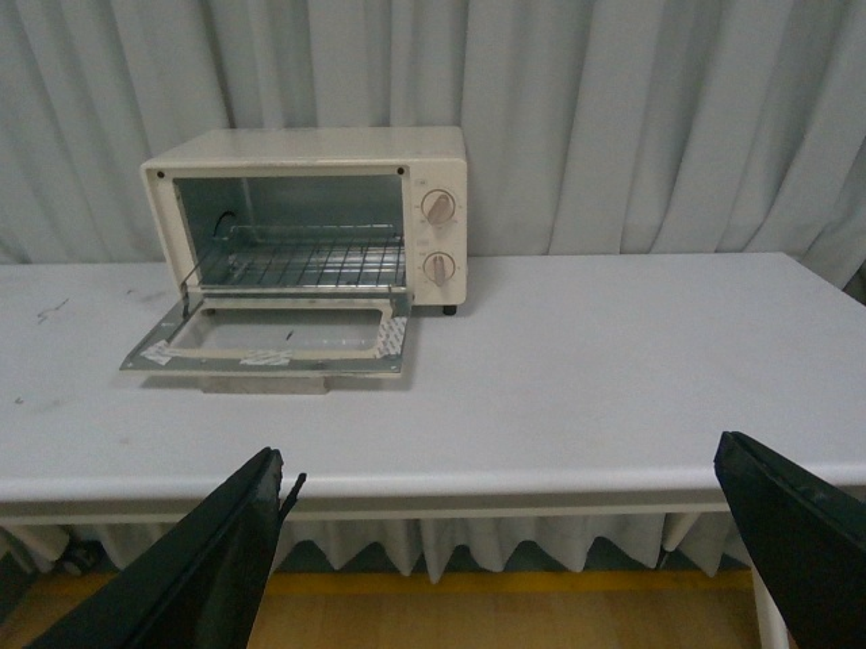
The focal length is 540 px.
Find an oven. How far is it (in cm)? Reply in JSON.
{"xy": [305, 237], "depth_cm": 79.1}
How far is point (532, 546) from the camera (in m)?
1.167
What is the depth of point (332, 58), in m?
0.686
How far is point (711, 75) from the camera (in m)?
0.691
